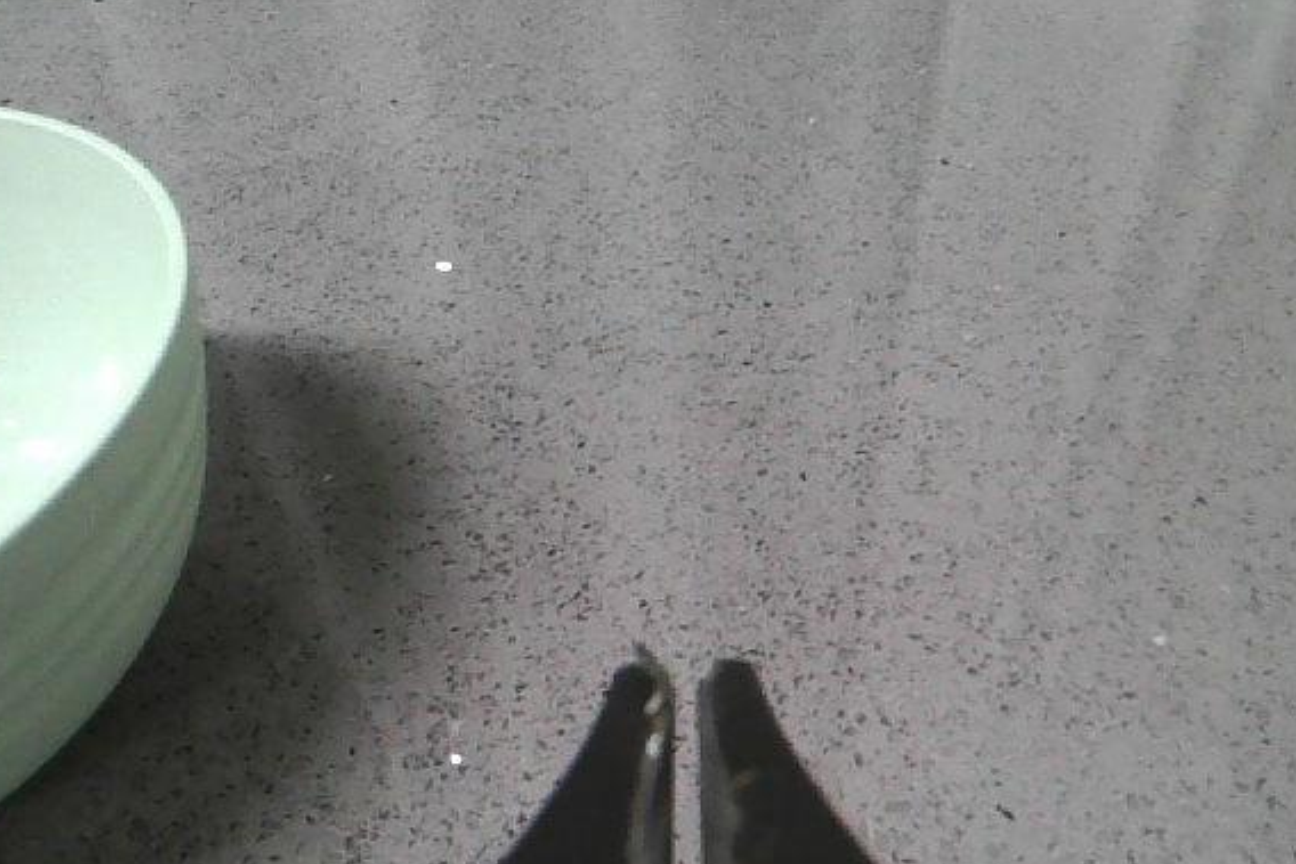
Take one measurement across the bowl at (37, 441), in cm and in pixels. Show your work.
True size ≈ 13.5 cm
Opposite edges: (70, 126), (70, 739)
Size in pixels = 739 − 126 = 613 px
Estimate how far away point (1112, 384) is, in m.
0.33
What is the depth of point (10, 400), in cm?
29.9
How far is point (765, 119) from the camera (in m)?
0.45
